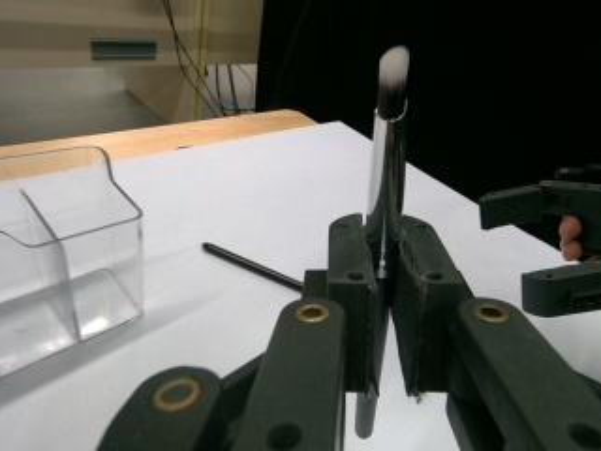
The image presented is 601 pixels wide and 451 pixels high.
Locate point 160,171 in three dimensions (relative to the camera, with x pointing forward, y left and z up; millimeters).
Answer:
(435, 143, 55)

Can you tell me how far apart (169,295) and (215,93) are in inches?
68.65

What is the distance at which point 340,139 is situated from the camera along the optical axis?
1.967 ft

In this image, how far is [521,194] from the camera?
0.260 meters

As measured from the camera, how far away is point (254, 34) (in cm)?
174.8

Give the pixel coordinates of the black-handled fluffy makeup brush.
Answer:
[387, 160]

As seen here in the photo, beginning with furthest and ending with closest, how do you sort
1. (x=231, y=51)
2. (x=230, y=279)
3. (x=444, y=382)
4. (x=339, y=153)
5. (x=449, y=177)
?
(x=231, y=51)
(x=449, y=177)
(x=339, y=153)
(x=230, y=279)
(x=444, y=382)

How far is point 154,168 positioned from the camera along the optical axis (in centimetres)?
43.9

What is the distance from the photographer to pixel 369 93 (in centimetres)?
137.0

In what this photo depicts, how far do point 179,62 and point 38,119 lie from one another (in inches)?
23.55

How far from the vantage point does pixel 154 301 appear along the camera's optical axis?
0.302 m

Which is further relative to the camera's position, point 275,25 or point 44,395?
point 275,25

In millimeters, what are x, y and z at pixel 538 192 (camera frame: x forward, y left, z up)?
(258, -158, 22)

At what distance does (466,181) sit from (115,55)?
1229mm

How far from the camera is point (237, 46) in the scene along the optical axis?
1725 millimetres

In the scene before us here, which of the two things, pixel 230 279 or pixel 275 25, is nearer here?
pixel 230 279

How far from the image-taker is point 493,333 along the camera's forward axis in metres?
0.062

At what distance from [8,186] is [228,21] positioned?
1.610 metres
